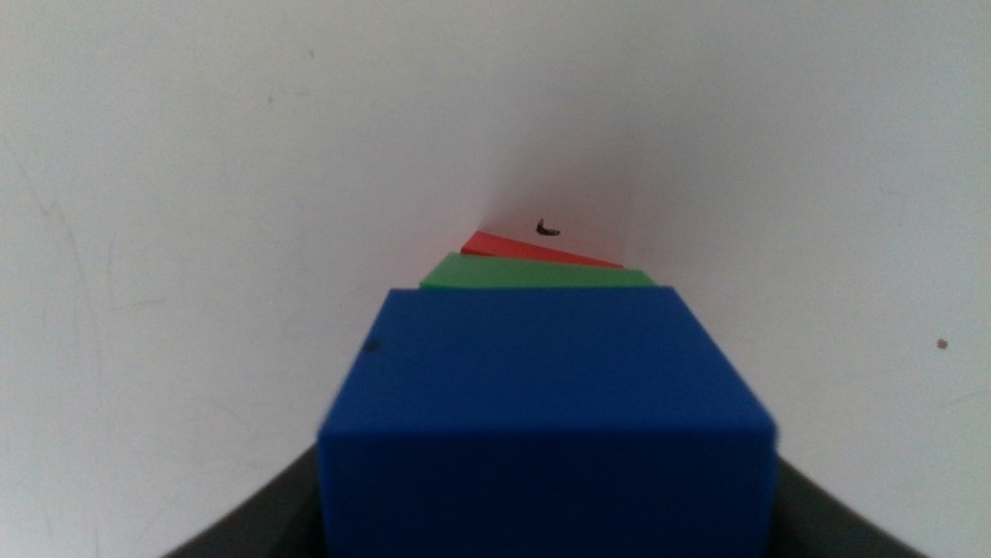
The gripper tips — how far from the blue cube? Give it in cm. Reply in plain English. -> The distance separating the blue cube from the fingertips is 4.3 centimeters.
